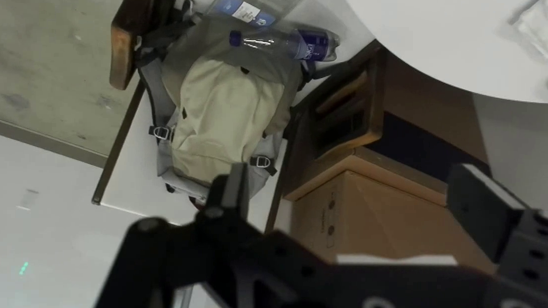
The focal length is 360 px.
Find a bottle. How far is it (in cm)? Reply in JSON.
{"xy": [309, 45], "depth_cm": 75.2}
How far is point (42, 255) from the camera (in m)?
2.308
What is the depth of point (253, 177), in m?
0.983
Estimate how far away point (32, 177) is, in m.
2.467
